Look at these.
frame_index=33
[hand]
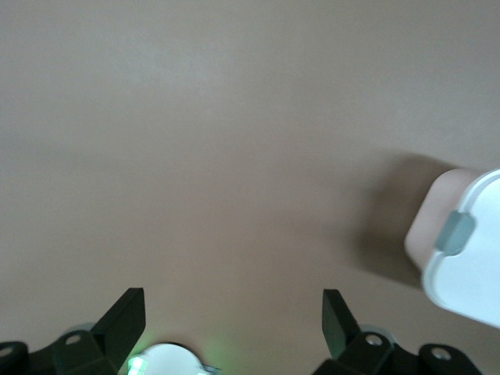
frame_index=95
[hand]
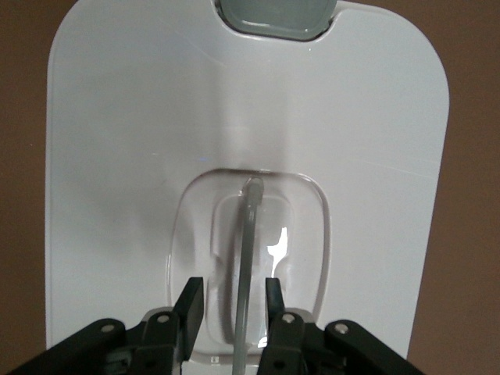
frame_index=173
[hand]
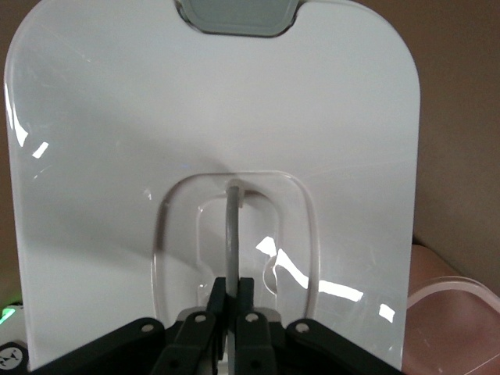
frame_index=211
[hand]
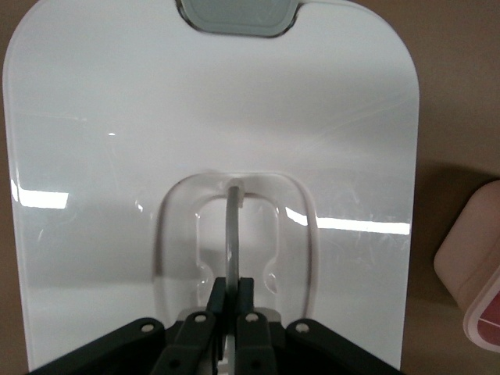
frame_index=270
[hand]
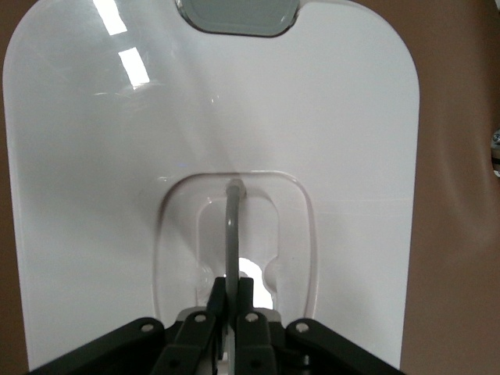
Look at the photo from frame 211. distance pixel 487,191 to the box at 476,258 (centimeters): 10.6
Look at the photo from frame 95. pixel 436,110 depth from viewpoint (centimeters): 18.4
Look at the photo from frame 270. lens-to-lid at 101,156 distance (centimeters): 16.5
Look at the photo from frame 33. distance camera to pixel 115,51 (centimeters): 54.0
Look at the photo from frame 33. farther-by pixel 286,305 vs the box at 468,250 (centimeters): 20.4
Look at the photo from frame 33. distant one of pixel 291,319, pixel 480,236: pixel 291,319
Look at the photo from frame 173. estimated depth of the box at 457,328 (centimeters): 35.5
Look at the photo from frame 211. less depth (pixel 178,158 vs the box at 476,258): pixel 178,158
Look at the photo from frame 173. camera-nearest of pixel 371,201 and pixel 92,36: pixel 92,36
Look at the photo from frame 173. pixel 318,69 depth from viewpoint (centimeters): 17.0
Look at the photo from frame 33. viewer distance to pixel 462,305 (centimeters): 46.9
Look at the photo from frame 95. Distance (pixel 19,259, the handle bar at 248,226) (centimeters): 27.2
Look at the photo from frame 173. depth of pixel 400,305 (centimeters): 20.0
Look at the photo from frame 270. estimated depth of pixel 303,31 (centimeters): 16.2
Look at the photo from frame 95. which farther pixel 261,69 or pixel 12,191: pixel 12,191
